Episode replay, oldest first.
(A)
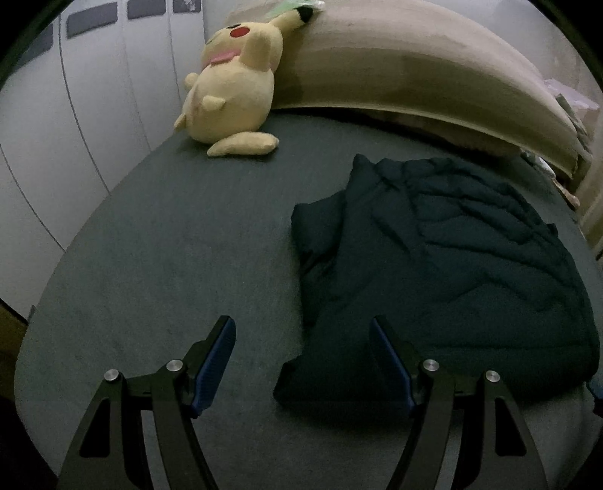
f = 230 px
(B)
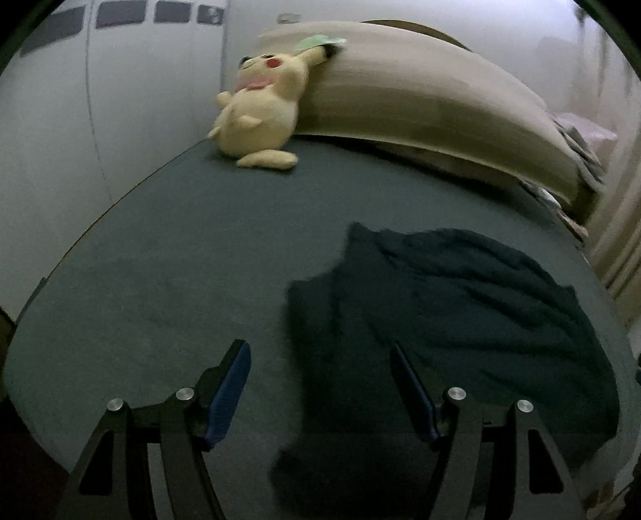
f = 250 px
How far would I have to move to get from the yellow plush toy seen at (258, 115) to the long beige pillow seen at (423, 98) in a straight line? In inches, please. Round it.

16 in

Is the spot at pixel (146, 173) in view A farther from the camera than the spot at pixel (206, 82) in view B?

no

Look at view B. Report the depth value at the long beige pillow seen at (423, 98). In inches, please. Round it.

20 in

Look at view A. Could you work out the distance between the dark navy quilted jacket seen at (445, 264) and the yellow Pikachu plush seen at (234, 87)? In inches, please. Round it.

15 in

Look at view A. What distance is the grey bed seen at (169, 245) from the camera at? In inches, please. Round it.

9 in

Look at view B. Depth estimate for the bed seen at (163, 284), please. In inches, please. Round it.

10 in

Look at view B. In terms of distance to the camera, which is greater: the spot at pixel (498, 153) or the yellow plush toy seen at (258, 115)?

the spot at pixel (498, 153)

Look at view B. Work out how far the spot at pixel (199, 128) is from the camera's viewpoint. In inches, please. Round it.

57 in

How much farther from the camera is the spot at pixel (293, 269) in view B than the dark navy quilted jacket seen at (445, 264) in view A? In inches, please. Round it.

5 in

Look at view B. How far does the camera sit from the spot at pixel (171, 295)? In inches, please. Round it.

9 in

